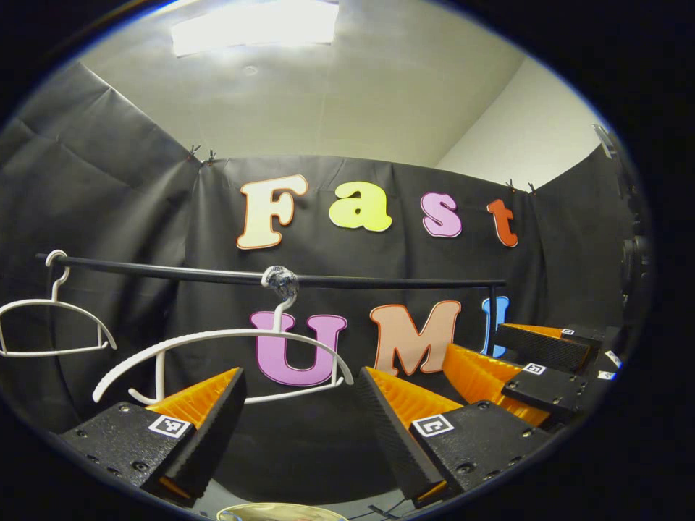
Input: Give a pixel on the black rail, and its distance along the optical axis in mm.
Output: (391,282), 314 mm
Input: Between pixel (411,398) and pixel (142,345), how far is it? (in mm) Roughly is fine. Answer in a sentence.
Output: From pixel (142,345) to pixel (411,398) it is 773 mm.
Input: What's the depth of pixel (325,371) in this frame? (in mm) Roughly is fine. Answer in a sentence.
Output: Pixel (325,371) is at a depth of 600 mm.
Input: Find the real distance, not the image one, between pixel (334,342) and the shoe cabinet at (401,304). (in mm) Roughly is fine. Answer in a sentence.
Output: I can't find the shoe cabinet in this picture.
